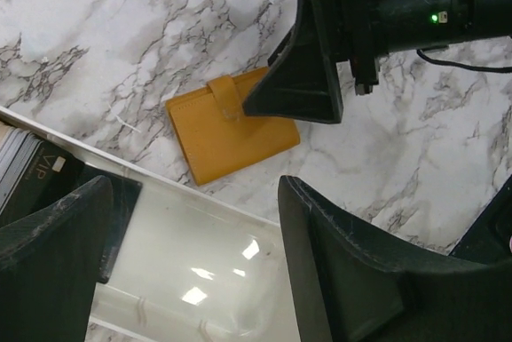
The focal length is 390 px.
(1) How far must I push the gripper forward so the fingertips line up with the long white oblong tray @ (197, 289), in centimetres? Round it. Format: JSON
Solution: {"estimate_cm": 3}
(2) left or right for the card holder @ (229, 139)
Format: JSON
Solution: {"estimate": "right"}
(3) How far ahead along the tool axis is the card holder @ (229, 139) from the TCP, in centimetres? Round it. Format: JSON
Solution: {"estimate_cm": 13}
